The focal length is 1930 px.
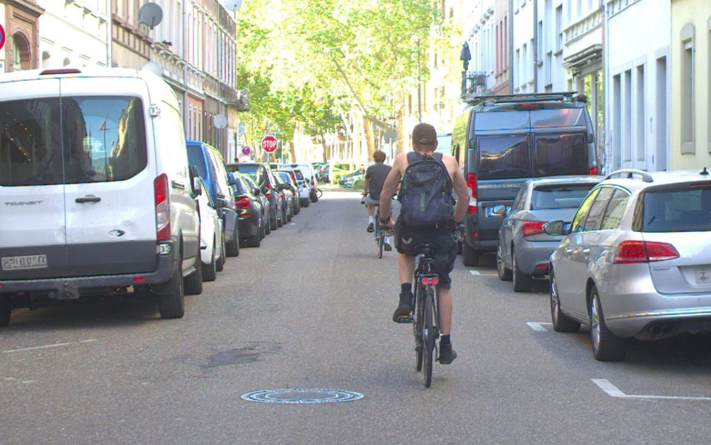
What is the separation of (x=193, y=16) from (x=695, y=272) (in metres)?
53.1

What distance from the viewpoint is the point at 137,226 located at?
60.7 feet

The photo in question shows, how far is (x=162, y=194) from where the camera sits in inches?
732

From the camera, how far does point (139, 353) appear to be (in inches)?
626

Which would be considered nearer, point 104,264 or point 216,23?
point 104,264

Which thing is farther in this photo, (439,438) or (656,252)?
(656,252)

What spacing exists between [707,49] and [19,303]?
1717cm

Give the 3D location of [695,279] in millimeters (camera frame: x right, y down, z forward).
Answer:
(2539, 422, 14331)

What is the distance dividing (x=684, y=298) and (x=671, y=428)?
302cm

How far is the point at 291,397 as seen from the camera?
12.3 m

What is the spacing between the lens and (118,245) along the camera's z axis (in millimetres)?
18503

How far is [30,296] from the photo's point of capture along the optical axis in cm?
1902

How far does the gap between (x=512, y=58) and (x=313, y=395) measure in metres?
66.4

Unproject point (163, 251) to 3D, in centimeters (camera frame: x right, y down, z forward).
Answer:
(-184, 28, 1854)

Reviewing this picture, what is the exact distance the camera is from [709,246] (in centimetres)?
1432

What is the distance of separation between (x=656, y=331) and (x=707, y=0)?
19.0m

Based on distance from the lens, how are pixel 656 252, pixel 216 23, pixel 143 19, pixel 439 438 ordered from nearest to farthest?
pixel 439 438 → pixel 656 252 → pixel 143 19 → pixel 216 23

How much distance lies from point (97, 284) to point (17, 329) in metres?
1.28

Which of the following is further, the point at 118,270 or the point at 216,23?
the point at 216,23

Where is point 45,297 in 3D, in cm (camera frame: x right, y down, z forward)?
(-313, 75, 1959)

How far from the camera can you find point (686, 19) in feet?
114

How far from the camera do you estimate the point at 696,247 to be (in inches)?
565

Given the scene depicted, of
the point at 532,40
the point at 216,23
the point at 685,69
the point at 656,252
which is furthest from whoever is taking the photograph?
the point at 216,23
